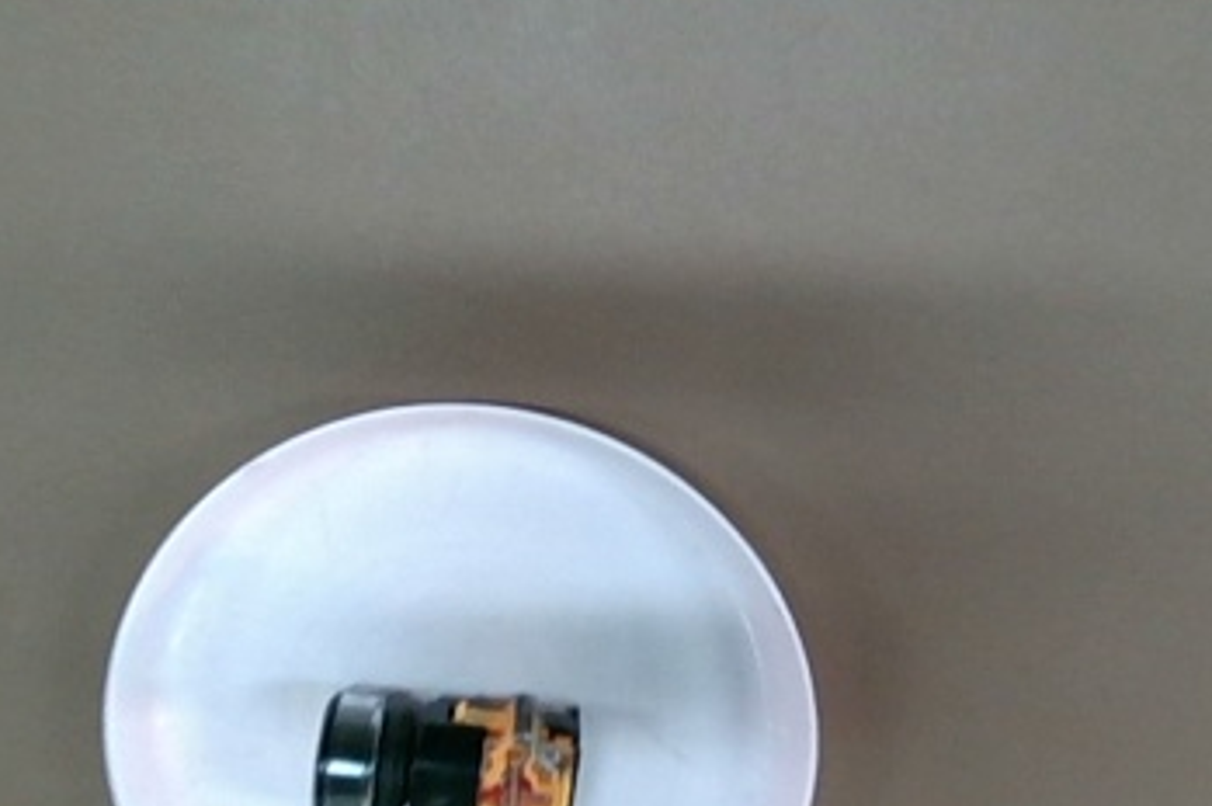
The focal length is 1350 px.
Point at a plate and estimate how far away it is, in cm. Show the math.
Pixel: (414, 547)
Endpoints: (105, 731), (814, 731)
Apparent size = 814 - 105 = 709 px
True size: about 18.4 cm
Depth = focal length * true size / apparent size = 1350 * 18.4 / 709 = 35.0 cm
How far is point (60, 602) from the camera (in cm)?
36.0
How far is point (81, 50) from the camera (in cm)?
32.4
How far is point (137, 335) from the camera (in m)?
0.34
